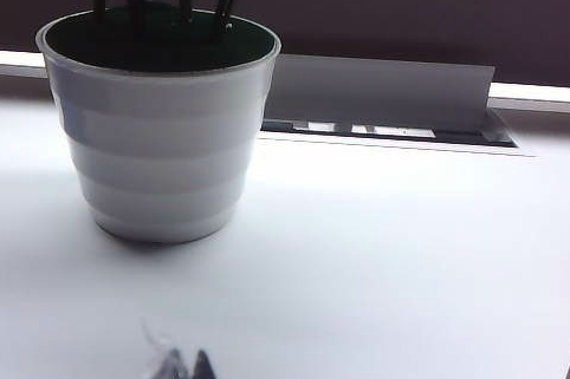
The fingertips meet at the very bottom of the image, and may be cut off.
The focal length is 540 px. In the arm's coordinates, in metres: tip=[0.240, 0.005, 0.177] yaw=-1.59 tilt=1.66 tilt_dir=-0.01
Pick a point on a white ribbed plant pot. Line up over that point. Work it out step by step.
White ribbed plant pot: pixel (160, 138)
Where the gripper would land: below the image
Gap right in the image ≈ -0.039 m
Gap up in the image ≈ 0.226 m
Image right, in the arm's axes = (cos(yaw), sin(yaw)) = (cos(-1.59), sin(-1.59)) = (-0.019, -1.000)
Image up, in the arm's axes = (-sin(yaw), cos(yaw)) = (1.000, -0.019)
Move = gap right × image right + gap up × image up = -0.039 × (-0.019, -1.000) + 0.226 × (1.000, -0.019) = (0.227, 0.035) m
New position = tip + move = (0.240, 0.005) + (0.227, 0.035) = (0.467, 0.040) m
Distance to move = √(0.227² + 0.035²) = 0.230 m
Lined up before the move (within 0.02 m)? 0.230 ≥ 0.02, so no
